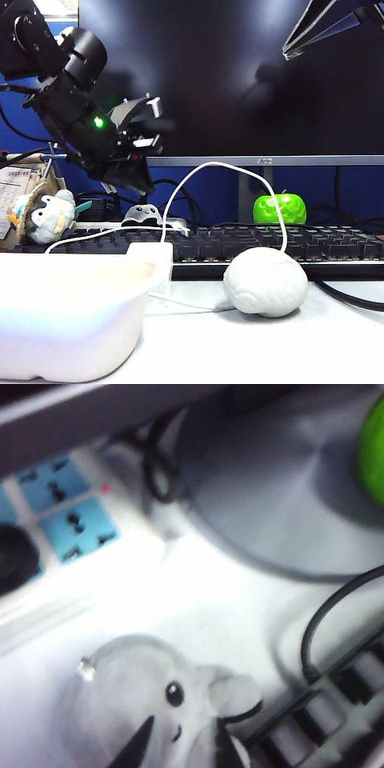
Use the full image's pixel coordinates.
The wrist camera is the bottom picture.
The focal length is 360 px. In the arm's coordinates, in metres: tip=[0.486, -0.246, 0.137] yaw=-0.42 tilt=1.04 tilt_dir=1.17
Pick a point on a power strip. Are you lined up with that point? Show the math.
Power strip: pixel (45, 529)
Spot straight below the gripper: (198, 742)
Error right in the image ≈ -0.088 m
Error up in the image ≈ 0.105 m
Image right, in the arm's axes = (cos(yaw), sin(yaw)) = (cos(-0.42), sin(-0.42)) = (0.913, -0.408)
Image up, in the arm's axes = (-sin(yaw), cos(yaw)) = (0.408, 0.913)
Move = error right × image right + error up × image up = -0.088 × (0.913, -0.408) + 0.105 × (0.408, 0.913) = (-0.038, 0.132) m
New position = tip + move = (0.486, -0.246) + (-0.038, 0.132) = (0.448, -0.114) m
Distance to move = √((-0.038)² + 0.132²) = 0.137 m
Lined up (within 0.02 m)? 0.137 ≥ 0.02, so no
